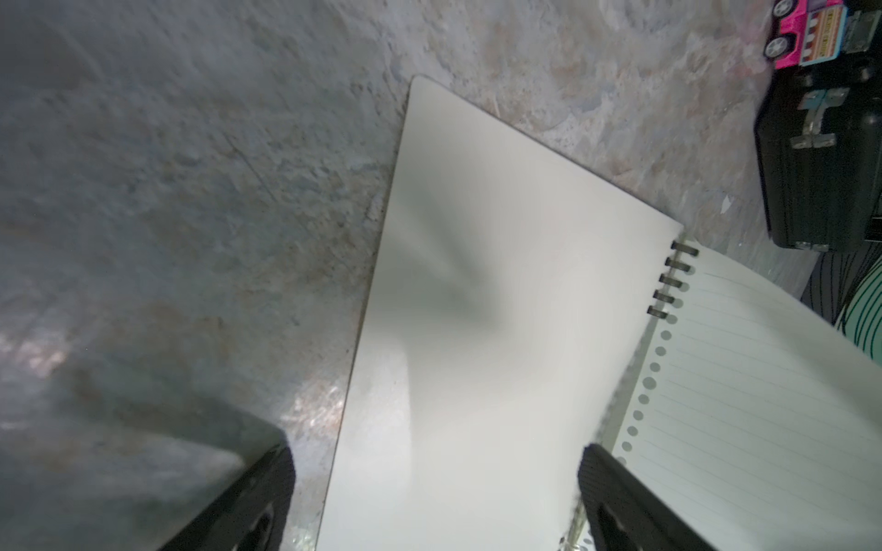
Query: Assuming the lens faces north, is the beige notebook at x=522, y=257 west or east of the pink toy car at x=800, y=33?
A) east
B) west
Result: B
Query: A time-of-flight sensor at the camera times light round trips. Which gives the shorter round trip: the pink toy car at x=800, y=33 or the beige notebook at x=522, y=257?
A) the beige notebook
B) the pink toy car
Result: A
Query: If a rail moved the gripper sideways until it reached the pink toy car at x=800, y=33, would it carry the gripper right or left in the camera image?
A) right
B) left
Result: A
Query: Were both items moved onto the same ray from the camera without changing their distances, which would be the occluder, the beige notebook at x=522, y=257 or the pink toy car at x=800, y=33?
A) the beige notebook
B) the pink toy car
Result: A
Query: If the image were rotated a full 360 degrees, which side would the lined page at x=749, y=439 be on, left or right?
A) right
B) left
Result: A
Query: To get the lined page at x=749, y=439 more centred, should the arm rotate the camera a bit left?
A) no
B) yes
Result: A
